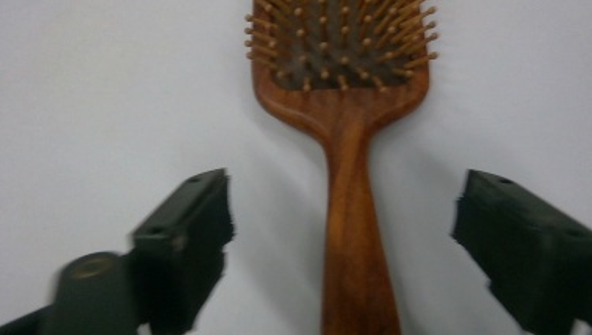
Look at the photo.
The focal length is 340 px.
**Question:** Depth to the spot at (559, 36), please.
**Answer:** 17.5 cm

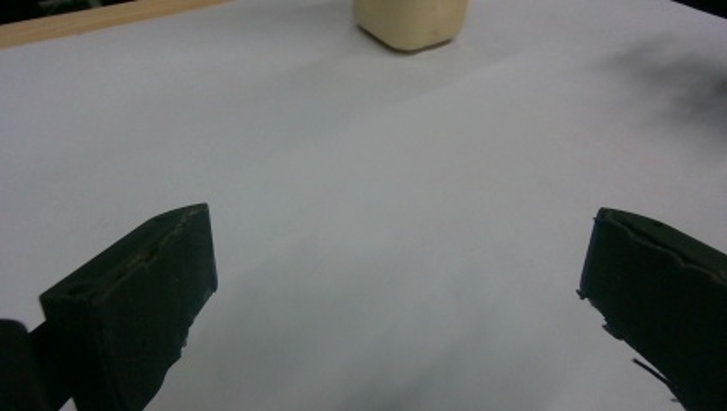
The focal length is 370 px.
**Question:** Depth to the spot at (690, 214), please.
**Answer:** 22.6 cm

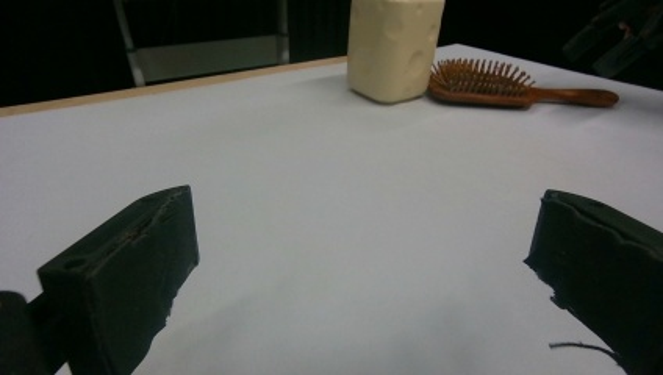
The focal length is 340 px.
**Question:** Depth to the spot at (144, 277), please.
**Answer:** 6.8 cm

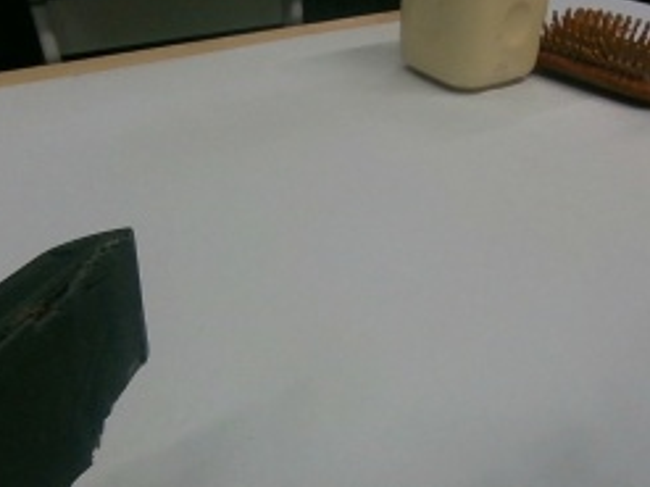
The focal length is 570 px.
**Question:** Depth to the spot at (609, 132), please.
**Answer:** 34.3 cm

